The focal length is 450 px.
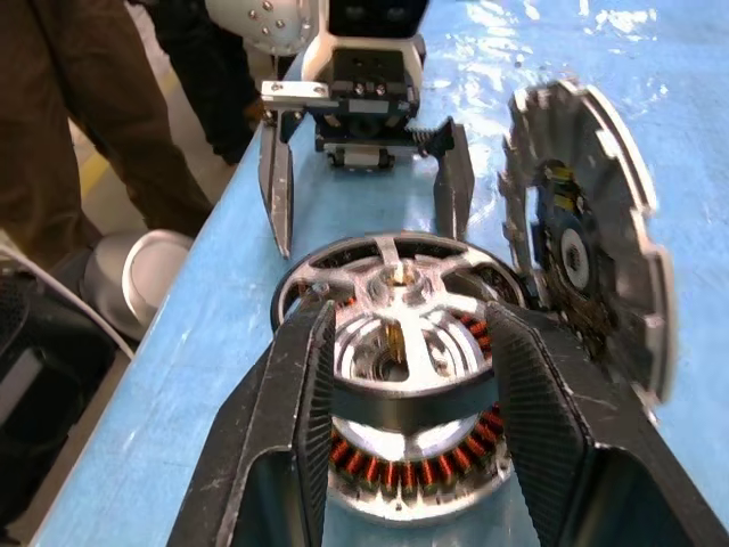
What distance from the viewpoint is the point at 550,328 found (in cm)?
7.8

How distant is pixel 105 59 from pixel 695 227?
0.97 m

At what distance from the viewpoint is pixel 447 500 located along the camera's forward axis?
5.74 inches

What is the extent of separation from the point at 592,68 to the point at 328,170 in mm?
230

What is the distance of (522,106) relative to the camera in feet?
0.39

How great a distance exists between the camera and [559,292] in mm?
124

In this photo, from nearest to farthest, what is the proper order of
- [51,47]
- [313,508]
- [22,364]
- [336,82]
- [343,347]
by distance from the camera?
[313,508], [343,347], [336,82], [22,364], [51,47]

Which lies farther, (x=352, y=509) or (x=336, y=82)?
(x=336, y=82)

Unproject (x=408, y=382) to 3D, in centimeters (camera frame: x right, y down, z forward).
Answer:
(1.3, 2.9, 12.1)

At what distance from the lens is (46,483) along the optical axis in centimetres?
30.4

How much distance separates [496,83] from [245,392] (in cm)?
33.0

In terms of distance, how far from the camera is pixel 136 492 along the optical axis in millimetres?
176

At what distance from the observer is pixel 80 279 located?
36.0cm

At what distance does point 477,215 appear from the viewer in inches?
10.01

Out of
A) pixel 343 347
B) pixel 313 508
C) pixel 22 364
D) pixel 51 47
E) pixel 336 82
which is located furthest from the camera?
pixel 51 47

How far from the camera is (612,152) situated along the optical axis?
0.09 metres

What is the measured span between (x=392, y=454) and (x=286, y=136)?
152 millimetres

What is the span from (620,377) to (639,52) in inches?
14.60

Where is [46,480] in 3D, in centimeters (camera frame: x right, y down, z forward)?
(-21.5, 14.2, 30.5)

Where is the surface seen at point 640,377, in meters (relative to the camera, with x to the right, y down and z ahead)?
(0.055, 0.021, 0.087)

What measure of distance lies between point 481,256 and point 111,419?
0.557 feet

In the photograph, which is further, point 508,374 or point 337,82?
point 337,82

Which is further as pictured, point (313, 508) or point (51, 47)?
point (51, 47)
